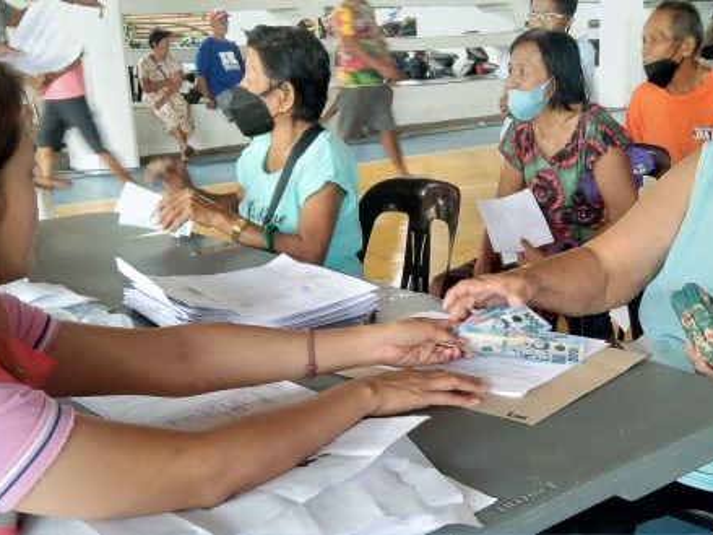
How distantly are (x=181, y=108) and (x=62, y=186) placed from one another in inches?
159

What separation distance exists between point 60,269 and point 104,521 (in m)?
1.27

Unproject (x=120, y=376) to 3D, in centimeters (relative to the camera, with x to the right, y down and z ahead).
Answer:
(-34, 16, 146)

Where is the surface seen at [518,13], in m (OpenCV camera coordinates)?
(2.10, -3.28, 12.60)

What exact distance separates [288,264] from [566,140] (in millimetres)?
1389

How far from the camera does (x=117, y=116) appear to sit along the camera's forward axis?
9.09 m

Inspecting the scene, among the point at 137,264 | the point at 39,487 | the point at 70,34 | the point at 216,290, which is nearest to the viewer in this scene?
the point at 39,487

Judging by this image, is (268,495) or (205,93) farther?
(205,93)

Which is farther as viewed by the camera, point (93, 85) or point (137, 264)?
point (93, 85)

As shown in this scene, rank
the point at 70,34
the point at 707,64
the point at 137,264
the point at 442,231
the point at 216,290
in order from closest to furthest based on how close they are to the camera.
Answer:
1. the point at 216,290
2. the point at 137,264
3. the point at 70,34
4. the point at 707,64
5. the point at 442,231

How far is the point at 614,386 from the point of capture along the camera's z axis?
1.38 m

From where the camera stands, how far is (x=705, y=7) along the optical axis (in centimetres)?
1434

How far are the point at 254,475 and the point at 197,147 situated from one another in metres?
8.97

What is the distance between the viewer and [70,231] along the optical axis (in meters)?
2.59

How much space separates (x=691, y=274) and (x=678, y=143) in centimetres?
238

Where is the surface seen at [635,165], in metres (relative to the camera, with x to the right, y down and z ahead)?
(0.97, -0.36, 3.36)

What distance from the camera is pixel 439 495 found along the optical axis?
1050 mm

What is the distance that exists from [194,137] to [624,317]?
7490 millimetres

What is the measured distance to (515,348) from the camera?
60.1 inches

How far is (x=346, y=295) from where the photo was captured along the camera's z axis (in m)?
1.79

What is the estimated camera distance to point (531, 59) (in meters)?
3.22

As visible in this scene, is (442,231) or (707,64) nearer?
(707,64)

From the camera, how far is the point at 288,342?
4.92ft
